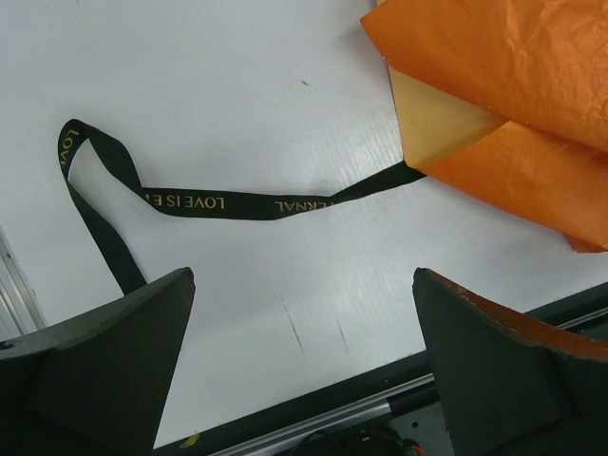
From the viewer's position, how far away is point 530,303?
0.351 meters

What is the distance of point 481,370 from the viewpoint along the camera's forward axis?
0.091 metres

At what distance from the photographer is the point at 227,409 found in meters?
0.350

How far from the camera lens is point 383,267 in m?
0.337

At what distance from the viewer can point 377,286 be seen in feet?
1.114

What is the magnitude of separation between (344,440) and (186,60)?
14.86 inches

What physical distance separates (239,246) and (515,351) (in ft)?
0.890

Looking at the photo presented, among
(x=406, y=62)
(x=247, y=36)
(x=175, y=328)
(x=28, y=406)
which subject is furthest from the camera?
(x=247, y=36)

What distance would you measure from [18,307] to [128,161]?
0.545 feet

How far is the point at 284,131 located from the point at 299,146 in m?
0.018

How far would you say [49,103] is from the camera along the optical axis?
1.002ft

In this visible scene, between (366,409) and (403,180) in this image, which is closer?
(403,180)

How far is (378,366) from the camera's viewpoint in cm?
35.1

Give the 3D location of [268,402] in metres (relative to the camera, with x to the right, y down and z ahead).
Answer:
(-0.035, 0.159, 0.351)

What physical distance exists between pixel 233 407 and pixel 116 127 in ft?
0.890

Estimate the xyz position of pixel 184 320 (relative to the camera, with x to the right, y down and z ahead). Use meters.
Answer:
(-0.045, 0.032, 0.139)

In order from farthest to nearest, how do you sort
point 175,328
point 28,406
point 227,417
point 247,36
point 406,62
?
point 227,417
point 247,36
point 406,62
point 175,328
point 28,406

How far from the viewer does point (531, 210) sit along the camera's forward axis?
291mm

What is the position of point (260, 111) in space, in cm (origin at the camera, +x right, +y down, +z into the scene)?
(-3.8, -10.3, 31.4)

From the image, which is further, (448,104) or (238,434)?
(238,434)

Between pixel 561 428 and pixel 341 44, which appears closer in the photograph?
pixel 561 428

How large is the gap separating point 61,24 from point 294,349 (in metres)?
0.337

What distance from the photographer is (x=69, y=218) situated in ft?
1.044
